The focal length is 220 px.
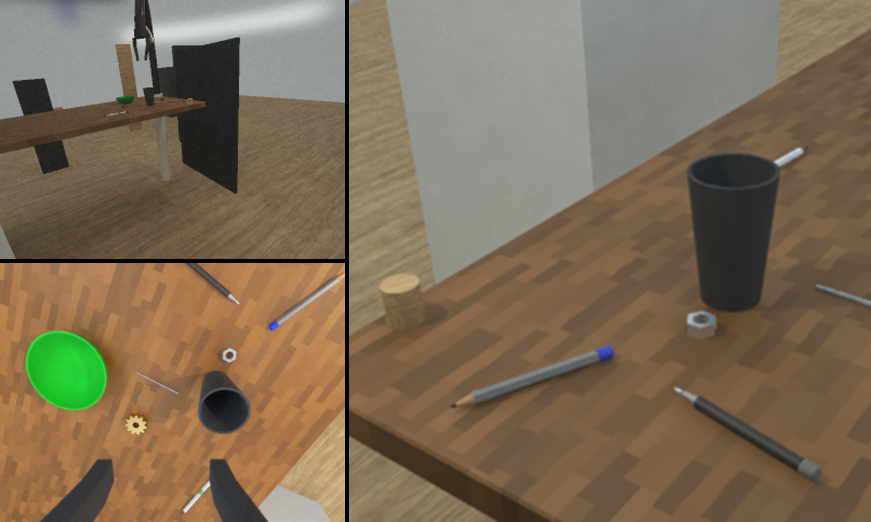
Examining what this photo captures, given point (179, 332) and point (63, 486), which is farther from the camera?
point (63, 486)

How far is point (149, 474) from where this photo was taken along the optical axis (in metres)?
0.463

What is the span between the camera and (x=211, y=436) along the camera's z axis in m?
0.418

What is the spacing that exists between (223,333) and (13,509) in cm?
62.0

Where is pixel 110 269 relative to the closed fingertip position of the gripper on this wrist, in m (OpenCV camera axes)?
(-0.083, -0.223, 0.199)

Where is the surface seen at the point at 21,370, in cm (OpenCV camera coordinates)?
(-26.9, -3.9, 39.9)

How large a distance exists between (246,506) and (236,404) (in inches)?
9.54

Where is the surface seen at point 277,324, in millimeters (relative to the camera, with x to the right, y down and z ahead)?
(153, -99, 327)

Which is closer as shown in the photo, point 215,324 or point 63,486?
point 215,324

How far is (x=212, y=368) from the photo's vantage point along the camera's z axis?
369 millimetres

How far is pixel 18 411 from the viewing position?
1.415ft

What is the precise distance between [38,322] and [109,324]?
0.389 feet

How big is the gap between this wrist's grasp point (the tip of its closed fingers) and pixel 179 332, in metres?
0.264

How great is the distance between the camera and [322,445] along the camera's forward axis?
124.8 cm

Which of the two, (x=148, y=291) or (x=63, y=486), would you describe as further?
(x=63, y=486)

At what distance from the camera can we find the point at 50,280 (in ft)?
1.112

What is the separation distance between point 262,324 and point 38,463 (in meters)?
0.507

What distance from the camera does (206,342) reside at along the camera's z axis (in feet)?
1.162

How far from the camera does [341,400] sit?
0.372m

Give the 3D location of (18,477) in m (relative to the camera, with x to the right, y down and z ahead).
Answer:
(-0.341, 0.189, 0.498)

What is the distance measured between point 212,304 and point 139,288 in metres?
0.110

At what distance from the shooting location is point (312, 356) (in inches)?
13.73

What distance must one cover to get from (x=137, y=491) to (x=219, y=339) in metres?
0.355

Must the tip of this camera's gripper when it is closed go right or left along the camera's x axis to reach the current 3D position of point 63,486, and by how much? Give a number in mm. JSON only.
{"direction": "left", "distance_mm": 234}
